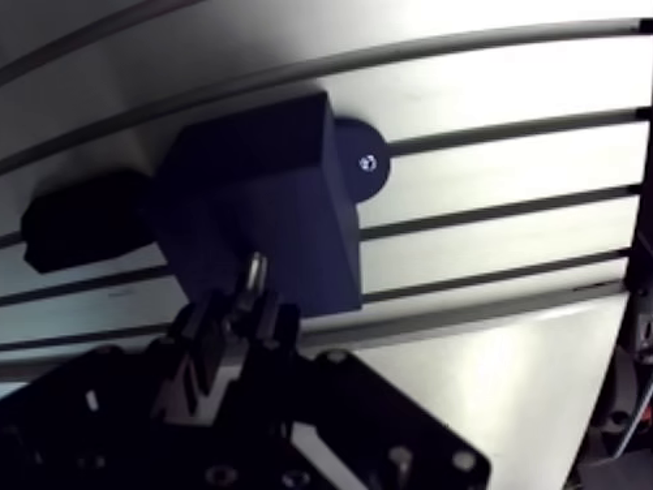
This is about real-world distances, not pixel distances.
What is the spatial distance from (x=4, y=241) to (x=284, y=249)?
22.8 centimetres

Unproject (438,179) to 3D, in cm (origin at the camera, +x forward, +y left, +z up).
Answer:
(25.7, -5.9, 3.5)

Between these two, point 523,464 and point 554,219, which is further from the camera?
point 523,464

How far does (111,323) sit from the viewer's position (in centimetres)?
33.6

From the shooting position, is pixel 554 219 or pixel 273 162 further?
pixel 554 219

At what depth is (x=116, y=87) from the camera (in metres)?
0.225

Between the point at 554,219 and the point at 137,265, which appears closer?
the point at 554,219

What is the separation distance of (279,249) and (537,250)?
17.2 cm

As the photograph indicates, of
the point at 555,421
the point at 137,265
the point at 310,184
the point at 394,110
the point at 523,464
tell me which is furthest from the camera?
the point at 523,464

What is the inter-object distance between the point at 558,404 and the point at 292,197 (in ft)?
1.056

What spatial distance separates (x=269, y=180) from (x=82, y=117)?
129 millimetres

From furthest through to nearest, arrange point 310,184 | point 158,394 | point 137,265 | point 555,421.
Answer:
point 555,421, point 137,265, point 310,184, point 158,394

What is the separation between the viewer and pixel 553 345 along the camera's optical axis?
0.327 m

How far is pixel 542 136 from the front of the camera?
0.239 m

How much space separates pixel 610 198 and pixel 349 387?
0.228 m

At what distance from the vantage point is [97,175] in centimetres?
25.9

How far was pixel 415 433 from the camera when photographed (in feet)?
0.323

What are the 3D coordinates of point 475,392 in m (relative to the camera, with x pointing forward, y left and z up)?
(0.362, -0.115, -0.114)

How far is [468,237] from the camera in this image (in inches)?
11.09

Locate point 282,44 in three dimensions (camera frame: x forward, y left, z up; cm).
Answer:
(21.4, 2.0, 9.1)

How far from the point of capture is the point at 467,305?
31.8cm

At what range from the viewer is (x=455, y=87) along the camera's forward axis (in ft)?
0.737

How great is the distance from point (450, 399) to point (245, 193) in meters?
0.263
